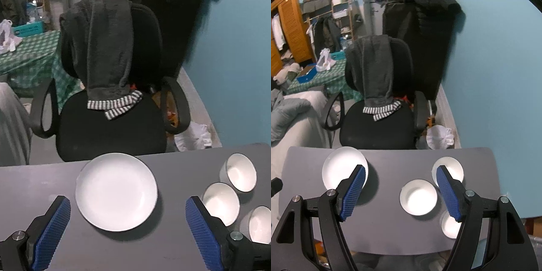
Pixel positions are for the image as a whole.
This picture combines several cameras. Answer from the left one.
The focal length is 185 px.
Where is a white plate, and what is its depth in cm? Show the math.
Location: (116, 191)
Endpoints: (76, 186), (157, 198)
Span in the image = sqrt((157 - 76)^2 + (198 - 186)^2) = 82 px
Physical span: about 17.7 cm
Distance from the camera = focal length * physical span / span in the image = 185 * 17.7 / 82 = 39.9 cm
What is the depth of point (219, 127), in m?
0.866
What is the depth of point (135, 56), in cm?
73.9
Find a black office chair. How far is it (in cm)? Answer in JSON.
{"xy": [108, 135], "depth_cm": 75.6}
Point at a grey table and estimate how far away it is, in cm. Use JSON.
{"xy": [104, 261], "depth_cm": 34.6}
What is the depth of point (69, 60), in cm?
70.3
